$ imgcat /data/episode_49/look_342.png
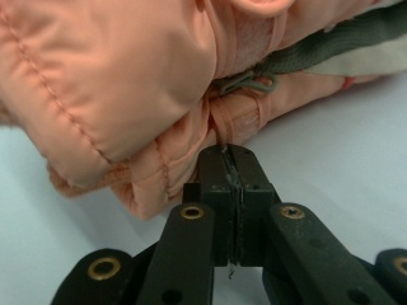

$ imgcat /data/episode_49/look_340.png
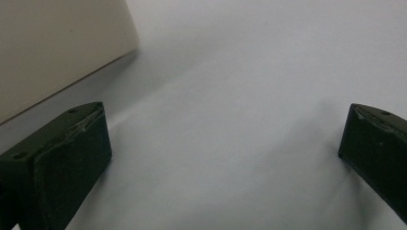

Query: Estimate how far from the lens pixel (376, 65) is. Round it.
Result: 4 inches.
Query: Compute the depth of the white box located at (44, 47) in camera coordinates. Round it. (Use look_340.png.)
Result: 3 inches.
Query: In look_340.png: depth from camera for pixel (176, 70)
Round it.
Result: 4 inches.
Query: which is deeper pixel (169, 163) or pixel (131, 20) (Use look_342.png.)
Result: Pixel (169, 163).
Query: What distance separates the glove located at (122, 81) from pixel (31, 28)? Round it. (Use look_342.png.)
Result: 1 inch.
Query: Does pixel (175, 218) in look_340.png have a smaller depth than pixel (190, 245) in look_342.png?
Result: No.
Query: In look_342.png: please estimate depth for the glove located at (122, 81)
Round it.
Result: 3 inches.
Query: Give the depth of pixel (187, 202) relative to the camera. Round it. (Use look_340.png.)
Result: 3 inches.
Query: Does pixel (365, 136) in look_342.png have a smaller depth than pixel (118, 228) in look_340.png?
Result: No.
